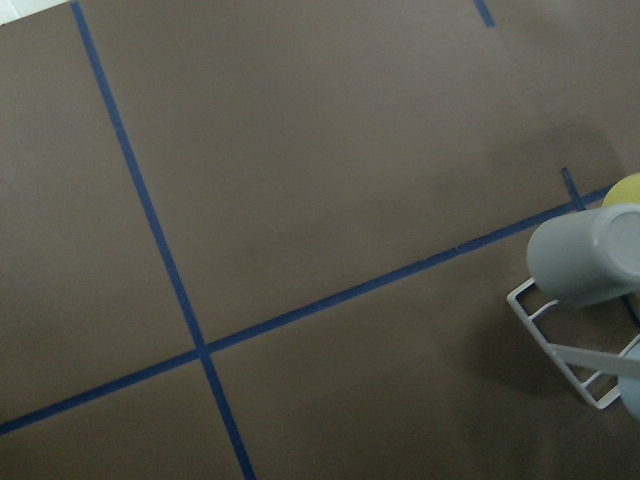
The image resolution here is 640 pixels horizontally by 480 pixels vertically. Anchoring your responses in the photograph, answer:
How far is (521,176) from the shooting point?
1.538 feet

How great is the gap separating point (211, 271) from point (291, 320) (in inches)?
3.61

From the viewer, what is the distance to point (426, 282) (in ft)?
1.49

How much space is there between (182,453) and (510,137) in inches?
17.49

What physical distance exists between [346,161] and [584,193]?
0.24 metres

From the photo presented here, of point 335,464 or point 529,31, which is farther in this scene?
point 529,31

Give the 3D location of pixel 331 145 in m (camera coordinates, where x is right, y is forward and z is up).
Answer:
(0.011, 0.472, 0.099)

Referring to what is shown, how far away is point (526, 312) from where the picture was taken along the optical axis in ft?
1.48

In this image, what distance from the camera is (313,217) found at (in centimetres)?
46.3

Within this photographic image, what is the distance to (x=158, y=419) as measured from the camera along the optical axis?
43.6 cm

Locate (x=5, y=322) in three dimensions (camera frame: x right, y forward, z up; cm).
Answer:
(-30.5, 44.8, -7.7)

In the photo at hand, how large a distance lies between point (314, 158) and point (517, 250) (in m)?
0.22

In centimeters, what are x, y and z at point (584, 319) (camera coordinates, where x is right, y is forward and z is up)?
(25.6, 45.0, -7.4)

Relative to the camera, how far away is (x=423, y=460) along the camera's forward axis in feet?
1.42

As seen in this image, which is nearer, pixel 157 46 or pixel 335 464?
pixel 335 464

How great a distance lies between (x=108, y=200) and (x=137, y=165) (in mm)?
45

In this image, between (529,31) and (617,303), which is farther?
(529,31)

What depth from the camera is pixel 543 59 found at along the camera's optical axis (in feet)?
1.59

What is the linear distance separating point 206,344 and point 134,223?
0.458 feet

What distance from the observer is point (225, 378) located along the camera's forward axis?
17.38 inches

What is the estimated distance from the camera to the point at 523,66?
485mm
